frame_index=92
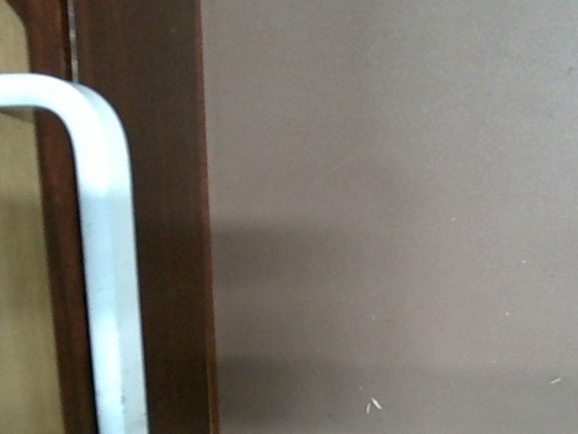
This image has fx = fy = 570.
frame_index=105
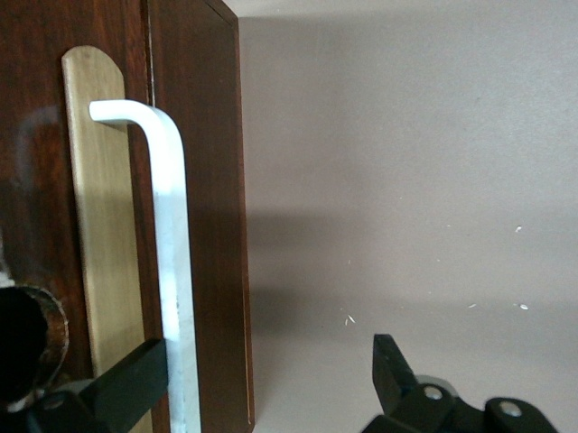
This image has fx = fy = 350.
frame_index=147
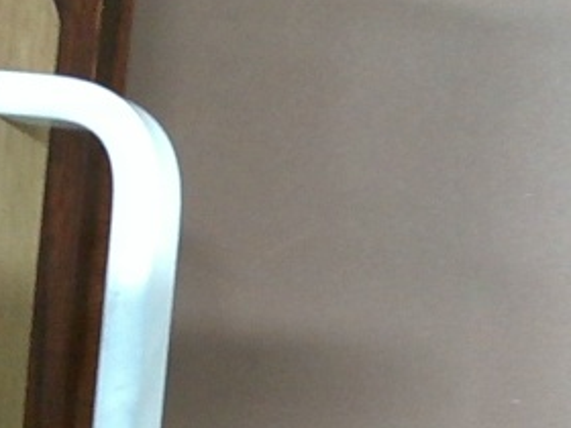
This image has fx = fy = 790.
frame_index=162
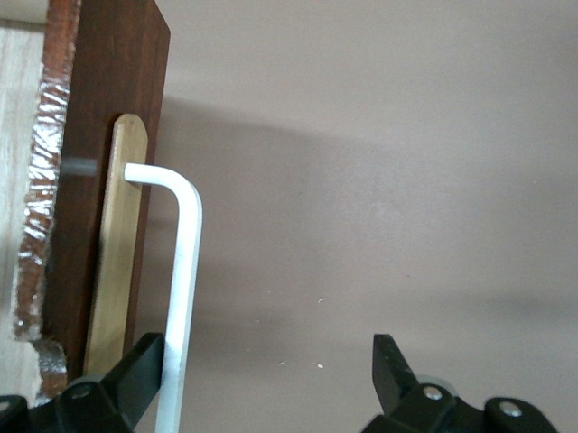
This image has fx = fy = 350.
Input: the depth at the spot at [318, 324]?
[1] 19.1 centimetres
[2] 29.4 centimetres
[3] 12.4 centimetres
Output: [2] 29.4 centimetres
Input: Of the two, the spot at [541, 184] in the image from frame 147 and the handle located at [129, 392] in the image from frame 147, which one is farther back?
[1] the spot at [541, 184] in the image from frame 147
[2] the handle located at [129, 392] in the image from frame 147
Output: [1] the spot at [541, 184] in the image from frame 147
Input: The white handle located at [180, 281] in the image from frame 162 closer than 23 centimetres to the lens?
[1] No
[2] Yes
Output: [2] Yes
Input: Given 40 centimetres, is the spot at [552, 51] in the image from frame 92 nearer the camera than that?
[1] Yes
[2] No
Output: [1] Yes
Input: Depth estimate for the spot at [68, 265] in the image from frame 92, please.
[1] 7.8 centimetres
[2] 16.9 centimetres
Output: [2] 16.9 centimetres
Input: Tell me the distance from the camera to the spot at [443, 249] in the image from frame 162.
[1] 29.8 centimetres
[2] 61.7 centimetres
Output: [1] 29.8 centimetres
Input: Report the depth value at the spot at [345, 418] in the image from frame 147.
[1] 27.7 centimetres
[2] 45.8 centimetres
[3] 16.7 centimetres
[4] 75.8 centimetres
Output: [1] 27.7 centimetres
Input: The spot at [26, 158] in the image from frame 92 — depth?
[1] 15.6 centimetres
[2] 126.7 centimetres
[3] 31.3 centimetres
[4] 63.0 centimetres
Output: [1] 15.6 centimetres
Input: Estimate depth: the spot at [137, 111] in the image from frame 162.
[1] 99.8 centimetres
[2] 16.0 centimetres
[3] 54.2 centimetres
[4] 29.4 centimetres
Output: [2] 16.0 centimetres
